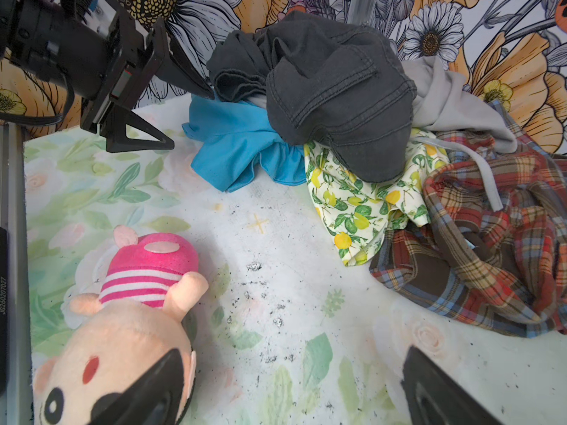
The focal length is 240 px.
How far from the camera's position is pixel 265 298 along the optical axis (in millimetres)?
281

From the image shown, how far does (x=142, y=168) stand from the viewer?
0.384m

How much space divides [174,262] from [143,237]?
1.81 inches

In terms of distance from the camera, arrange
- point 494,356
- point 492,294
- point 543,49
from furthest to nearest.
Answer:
point 543,49 > point 494,356 > point 492,294

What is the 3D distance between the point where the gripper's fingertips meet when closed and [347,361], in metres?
0.193

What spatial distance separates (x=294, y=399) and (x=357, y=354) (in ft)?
0.257

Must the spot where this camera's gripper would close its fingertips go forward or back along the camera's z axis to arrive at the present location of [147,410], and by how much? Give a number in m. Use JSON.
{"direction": "back", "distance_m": 0.023}

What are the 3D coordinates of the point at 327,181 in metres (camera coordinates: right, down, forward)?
(0.064, -0.040, 0.344)

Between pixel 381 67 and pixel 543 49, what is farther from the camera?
pixel 543 49

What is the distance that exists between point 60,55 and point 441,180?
378 millimetres

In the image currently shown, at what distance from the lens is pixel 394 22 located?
53.9cm

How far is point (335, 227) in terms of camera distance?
31.1cm

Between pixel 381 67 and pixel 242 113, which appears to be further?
pixel 242 113

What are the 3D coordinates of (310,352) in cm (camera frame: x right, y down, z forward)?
(3.0, 14.3, 25.1)

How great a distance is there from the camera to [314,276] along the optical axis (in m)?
0.294

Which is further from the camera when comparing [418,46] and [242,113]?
[418,46]

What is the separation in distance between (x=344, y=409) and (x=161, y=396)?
222 millimetres

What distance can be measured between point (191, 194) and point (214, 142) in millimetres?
80

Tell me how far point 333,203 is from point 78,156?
16.02 inches

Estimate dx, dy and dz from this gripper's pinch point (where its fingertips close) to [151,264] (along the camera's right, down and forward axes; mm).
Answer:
(-130, -7, 142)

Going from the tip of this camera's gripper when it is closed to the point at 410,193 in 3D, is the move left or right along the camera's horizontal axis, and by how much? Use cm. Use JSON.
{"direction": "right", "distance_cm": 13.8}

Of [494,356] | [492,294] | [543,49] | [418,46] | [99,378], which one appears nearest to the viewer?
[99,378]

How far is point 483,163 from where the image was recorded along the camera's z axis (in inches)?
9.20

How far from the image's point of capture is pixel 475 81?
1.426 ft

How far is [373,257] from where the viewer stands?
11.28 inches

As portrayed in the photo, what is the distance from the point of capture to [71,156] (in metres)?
0.397

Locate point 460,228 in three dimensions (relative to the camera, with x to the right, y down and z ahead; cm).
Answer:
(19.5, 1.8, 25.3)
